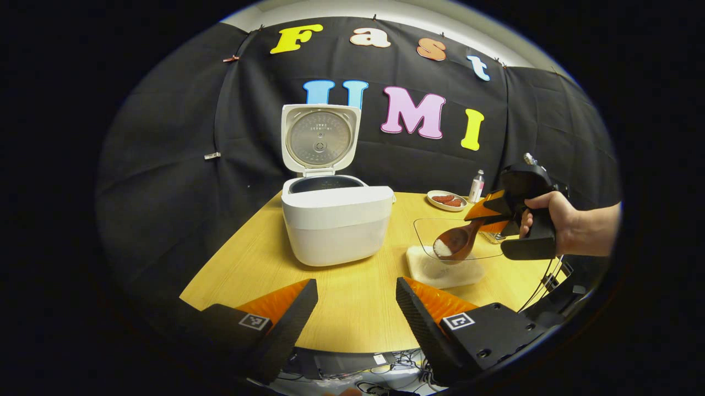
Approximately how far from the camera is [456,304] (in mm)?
83

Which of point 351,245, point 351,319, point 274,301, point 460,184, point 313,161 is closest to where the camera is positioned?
point 274,301

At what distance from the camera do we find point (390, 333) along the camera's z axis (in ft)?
0.711

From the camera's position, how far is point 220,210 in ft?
2.522

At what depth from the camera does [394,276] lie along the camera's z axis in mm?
357

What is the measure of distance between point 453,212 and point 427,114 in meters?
0.587

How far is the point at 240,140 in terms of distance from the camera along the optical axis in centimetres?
74.8

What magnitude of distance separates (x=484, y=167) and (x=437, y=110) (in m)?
0.517

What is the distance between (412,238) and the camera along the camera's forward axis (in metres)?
0.507

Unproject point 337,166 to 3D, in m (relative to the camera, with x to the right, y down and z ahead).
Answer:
(-0.057, -0.136, 0.576)

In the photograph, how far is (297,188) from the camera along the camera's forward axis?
19.23 inches

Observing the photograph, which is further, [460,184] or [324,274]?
[460,184]

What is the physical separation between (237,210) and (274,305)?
3.331ft

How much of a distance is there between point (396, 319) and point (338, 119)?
0.588 m

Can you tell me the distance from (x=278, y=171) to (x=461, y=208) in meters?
0.953

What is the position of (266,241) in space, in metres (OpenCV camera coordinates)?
(-0.249, 0.127, 0.443)

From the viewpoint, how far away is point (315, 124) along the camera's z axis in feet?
1.541

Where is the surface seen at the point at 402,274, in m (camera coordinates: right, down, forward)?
(0.110, 0.190, 0.363)

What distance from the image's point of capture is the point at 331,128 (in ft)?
1.618

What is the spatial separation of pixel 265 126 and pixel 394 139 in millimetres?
674

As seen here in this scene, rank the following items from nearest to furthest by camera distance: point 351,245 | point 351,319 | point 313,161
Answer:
point 351,319 < point 351,245 < point 313,161

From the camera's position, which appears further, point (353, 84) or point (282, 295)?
point (353, 84)

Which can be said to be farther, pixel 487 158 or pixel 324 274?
pixel 487 158
